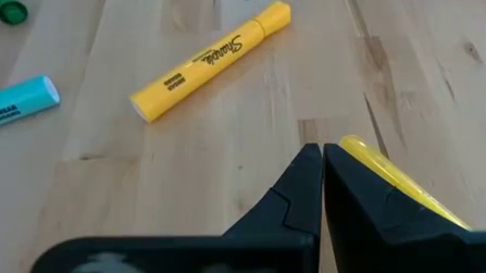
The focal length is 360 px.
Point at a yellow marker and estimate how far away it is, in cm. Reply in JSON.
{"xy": [169, 89], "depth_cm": 20.3}
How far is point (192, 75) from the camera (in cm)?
21.1
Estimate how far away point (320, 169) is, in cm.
8.6
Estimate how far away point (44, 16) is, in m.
0.257
